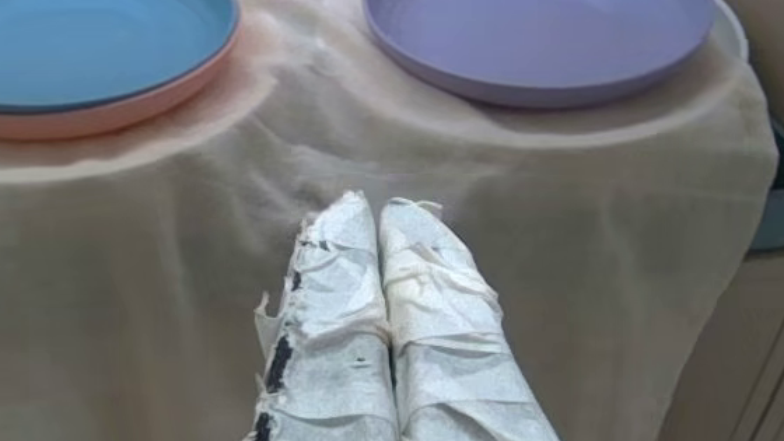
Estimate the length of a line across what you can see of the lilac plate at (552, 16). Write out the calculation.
Physical size: about 19.0 cm
Opposite edges: (367, 16), (711, 16)
Size in pixels = 711 - 367 = 344 px
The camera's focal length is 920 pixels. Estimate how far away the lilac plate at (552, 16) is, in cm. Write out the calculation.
Depth = focal length * physical size / size in pixels = 920 * 19.0 / 344 = 50.8 cm
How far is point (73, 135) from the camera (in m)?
0.445
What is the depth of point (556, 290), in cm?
47.3
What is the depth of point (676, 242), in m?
0.470
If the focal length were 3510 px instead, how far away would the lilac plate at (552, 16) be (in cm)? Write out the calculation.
Depth = focal length * physical size / size in pixels = 3510 * 19.0 / 344 = 193.9 cm
